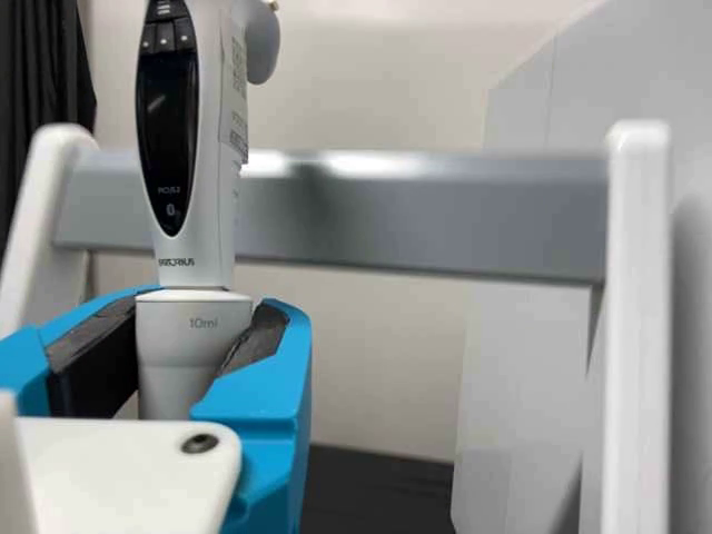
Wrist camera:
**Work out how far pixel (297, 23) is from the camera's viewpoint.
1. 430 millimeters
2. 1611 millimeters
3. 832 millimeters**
3.

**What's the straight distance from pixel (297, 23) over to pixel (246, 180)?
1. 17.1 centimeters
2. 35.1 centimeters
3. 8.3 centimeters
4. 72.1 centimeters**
4.

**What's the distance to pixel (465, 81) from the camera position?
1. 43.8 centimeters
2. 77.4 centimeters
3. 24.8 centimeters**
2.

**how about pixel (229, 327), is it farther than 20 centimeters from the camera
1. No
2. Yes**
1.

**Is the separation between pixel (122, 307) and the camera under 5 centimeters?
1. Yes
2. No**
2.

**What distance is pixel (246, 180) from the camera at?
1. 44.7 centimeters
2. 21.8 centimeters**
2.

